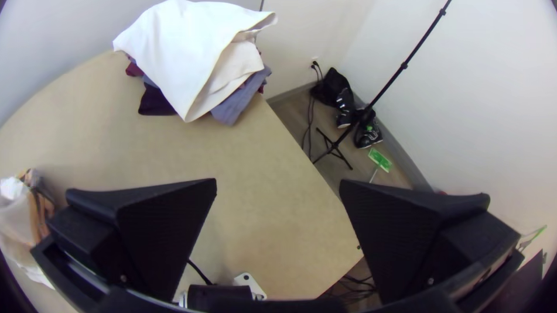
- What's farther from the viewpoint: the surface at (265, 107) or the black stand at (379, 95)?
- The black stand at (379, 95) is deeper.
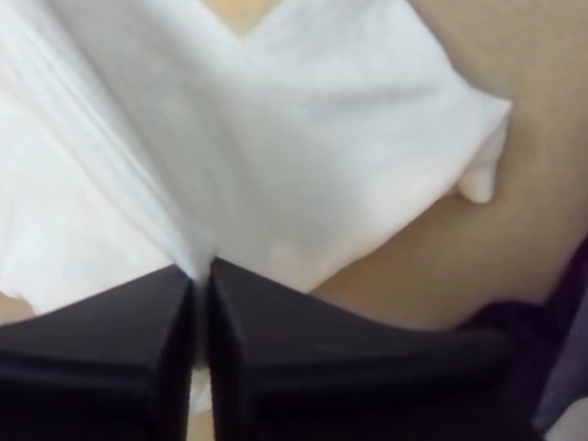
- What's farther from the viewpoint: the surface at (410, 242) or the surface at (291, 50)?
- The surface at (410, 242) is deeper.
